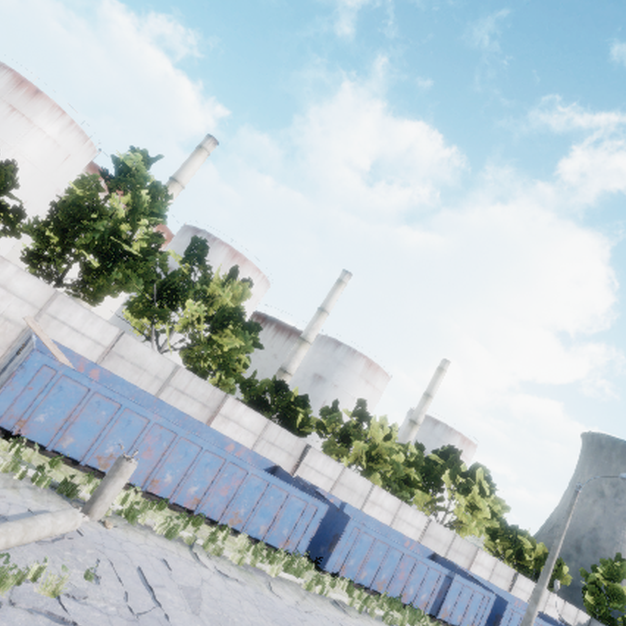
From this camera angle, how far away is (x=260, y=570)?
15.1 metres

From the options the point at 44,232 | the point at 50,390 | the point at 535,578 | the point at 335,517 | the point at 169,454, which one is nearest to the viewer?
the point at 50,390

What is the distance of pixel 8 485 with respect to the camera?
10695 mm

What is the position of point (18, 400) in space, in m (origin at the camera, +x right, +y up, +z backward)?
(-7.67, -2.25, -13.02)

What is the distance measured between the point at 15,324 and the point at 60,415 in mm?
7291

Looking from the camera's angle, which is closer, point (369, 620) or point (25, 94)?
point (369, 620)

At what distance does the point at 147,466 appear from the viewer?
49.0 ft

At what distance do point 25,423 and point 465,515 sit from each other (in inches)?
1367

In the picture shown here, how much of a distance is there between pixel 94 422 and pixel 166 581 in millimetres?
5248

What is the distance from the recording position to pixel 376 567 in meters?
20.3

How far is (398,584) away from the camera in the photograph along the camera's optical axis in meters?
21.0

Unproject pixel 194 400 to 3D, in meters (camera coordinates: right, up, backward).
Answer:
(-5.43, -4.02, -22.64)

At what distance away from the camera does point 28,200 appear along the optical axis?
45.6m

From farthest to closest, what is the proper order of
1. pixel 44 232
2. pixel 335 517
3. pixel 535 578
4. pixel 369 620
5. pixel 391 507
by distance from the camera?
pixel 535 578 > pixel 391 507 > pixel 44 232 > pixel 335 517 > pixel 369 620

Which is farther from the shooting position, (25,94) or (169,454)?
(25,94)

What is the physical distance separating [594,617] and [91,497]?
53.7 metres

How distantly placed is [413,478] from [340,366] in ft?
96.9

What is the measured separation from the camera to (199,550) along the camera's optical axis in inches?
532

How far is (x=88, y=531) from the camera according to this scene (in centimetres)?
1077

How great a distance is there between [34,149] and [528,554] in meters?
56.7

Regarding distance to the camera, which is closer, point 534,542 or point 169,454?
point 169,454

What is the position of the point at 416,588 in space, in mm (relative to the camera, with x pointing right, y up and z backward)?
(4733, -12297, -21656)

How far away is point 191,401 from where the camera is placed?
22.6m
